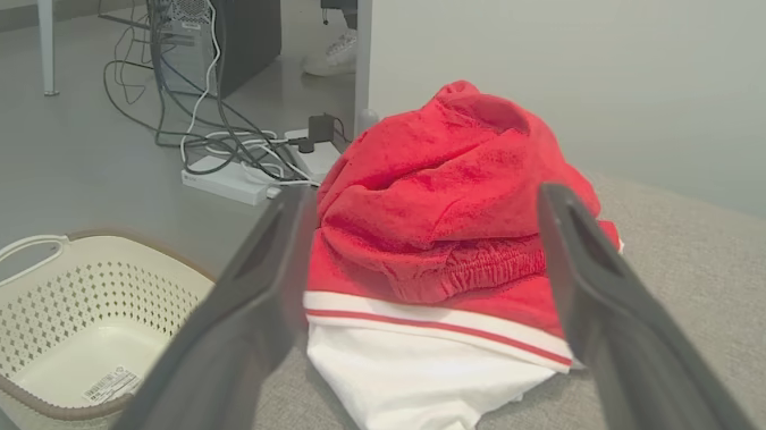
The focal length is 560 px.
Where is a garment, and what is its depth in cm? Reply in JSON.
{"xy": [437, 338], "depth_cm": 28.9}
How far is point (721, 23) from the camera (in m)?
0.696
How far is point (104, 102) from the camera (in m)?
1.530
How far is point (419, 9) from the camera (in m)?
0.866
